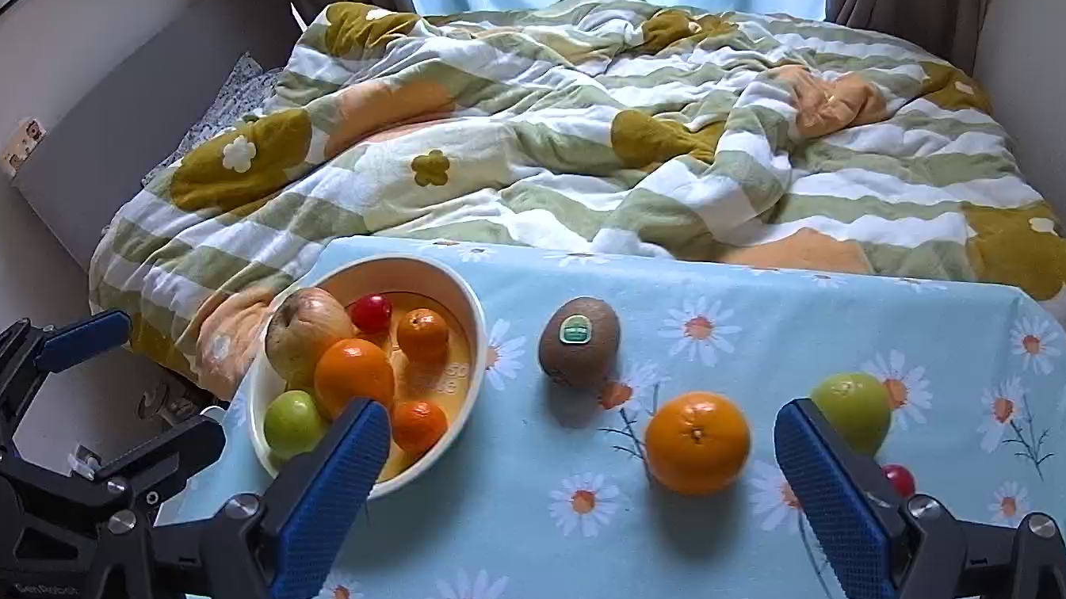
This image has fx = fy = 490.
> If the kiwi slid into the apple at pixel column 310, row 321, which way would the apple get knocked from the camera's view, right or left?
Left.
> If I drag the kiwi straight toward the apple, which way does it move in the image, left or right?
Left.
